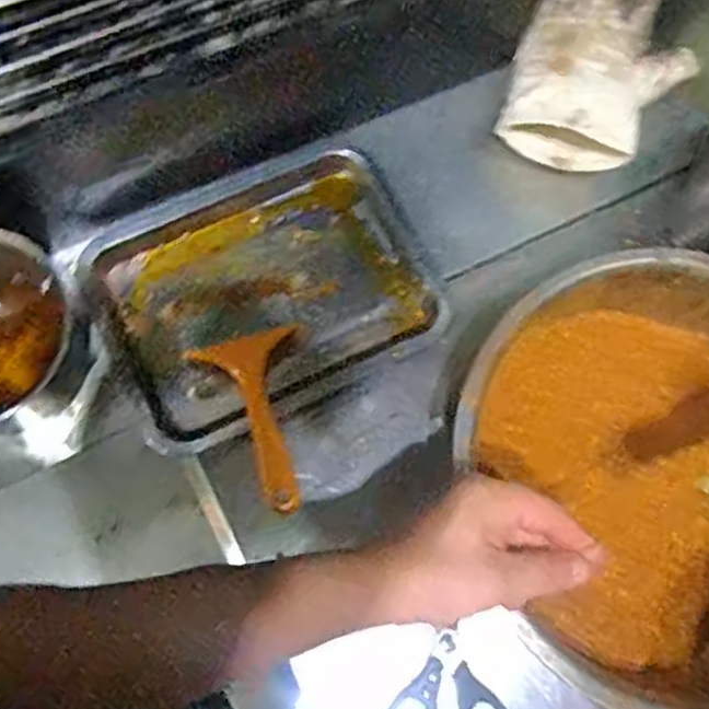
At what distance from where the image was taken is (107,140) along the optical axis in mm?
617

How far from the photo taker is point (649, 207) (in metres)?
0.737

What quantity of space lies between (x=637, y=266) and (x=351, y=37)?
0.297 metres

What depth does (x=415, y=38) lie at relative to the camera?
69.2 centimetres

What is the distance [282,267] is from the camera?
0.666 metres

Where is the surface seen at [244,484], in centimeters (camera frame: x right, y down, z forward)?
(-8.5, 10.0, 62.4)

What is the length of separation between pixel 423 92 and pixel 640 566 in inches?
17.04

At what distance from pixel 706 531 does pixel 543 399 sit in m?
0.177

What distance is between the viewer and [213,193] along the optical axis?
2.212 ft

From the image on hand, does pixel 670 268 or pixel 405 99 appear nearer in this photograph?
pixel 670 268

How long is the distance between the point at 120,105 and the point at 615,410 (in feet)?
1.473

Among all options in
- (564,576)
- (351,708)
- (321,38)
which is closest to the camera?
(564,576)

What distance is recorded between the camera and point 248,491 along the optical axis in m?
0.625

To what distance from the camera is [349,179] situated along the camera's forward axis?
2.261 ft

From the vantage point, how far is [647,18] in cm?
74.1

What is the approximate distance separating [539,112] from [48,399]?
0.458 metres

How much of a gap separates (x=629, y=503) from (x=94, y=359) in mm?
438

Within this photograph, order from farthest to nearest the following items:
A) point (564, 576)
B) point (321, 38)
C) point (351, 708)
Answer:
point (321, 38), point (351, 708), point (564, 576)

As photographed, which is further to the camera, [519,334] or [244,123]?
[244,123]

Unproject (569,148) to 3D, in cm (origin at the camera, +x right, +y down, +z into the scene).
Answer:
(17.9, -17.2, 67.8)

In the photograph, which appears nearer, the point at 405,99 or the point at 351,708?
the point at 351,708

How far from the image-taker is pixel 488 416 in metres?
0.596

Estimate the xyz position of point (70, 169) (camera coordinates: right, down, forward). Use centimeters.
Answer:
(-21.7, -14.2, 61.5)
